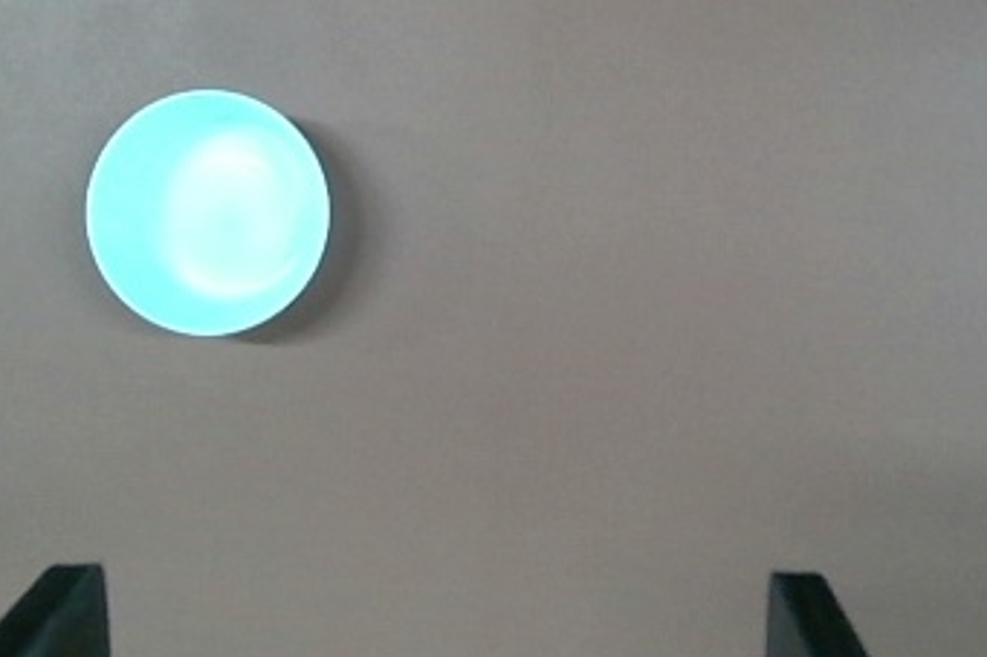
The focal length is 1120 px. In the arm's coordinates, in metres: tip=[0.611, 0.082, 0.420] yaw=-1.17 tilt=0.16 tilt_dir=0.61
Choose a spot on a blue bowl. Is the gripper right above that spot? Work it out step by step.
Blue bowl: at (206, 215)
Going straight down, the gripper lands at: (522, 338)
Error right in the image: about -0.163 m
Error up in the image: about 0.065 m
Image right, in the arm's axes = (cos(yaw), sin(yaw)) = (cos(-1.17), sin(-1.17)) = (0.390, -0.921)
Image up, in the arm's axes = (-sin(yaw), cos(yaw)) = (0.921, 0.390)
Move = error right * image right + error up * image up = -0.163 * (0.390, -0.921) + 0.065 * (0.921, 0.390) = (-0.004, 0.175) m
New position = tip + move = (0.611, 0.082) + (-0.004, 0.175) = (0.607, 0.257) m
Length of the move = sqrt((-0.004)^2 + 0.175^2) = 0.175 m
Lined up (within 0.02 m)? 0.175 >= 0.02, so no
